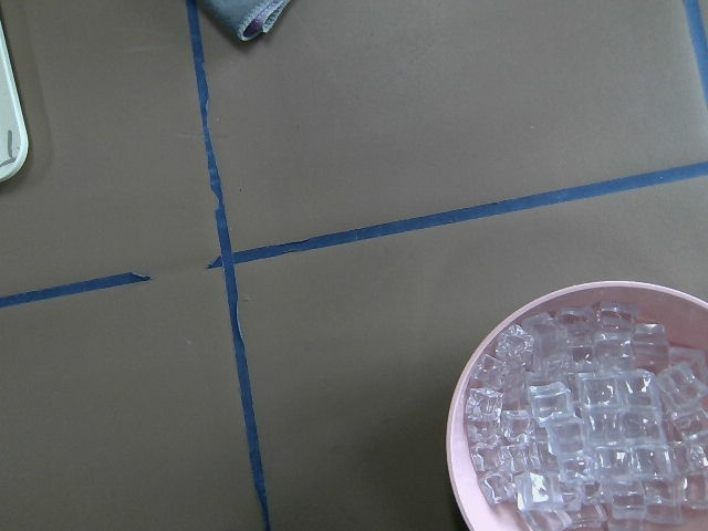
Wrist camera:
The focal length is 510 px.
The distance from the camera to the spot at pixel <146, 105> comes out to 46.5 centimetres.
The range from the camera to the spot at pixel <355, 224> is 43.0 centimetres.
The spot at pixel <527, 201> is at a depth of 40.9 centimetres.
The camera sees the spot at pixel <395, 301> at a depth of 42.2 centimetres.
The z-distance from the camera to the spot at pixel <156, 303> is 45.5 centimetres.
The distance from the camera to the spot at pixel <269, 378> comes out to 43.6 centimetres.
Taking depth into account, the spot at pixel <527, 201> and the spot at pixel <269, 378> are 25.9 centimetres apart.
